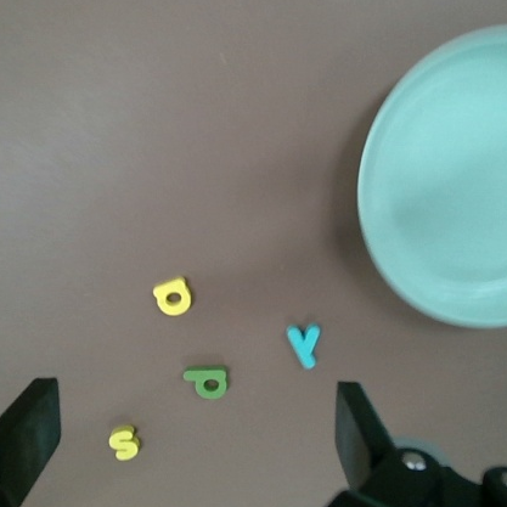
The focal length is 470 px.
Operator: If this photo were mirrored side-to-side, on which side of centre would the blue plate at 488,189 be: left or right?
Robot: left
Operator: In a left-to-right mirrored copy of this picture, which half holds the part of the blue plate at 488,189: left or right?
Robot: left
